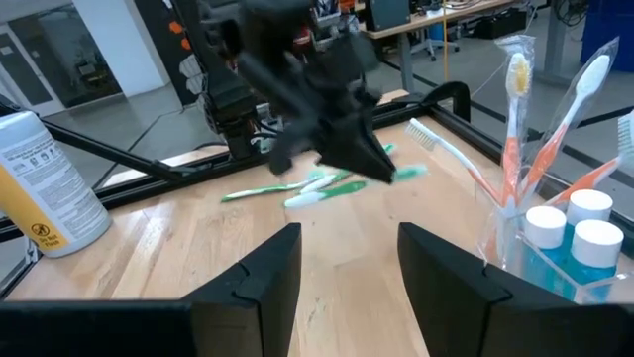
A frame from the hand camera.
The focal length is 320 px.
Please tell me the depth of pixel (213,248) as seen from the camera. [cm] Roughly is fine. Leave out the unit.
44
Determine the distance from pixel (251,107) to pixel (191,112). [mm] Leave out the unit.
4035
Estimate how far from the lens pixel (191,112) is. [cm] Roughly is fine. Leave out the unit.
421
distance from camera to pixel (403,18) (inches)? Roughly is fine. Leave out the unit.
80
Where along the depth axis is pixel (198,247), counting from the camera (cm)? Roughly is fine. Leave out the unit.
45
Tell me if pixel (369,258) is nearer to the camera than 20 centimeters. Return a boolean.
false
